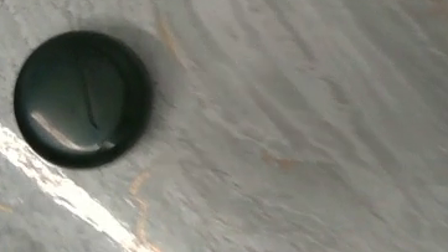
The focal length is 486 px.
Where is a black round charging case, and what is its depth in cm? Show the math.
Location: (83, 99)
Endpoints: (12, 99), (151, 99)
Size in the image = 151 - 12 = 139 px
True size ≈ 4.7 cm
Distance = focal length · true size / size in the image = 486 · 4.7 / 139 = 16.4 cm
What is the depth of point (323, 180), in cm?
17.8
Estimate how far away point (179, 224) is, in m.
0.182
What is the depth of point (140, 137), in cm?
17.5
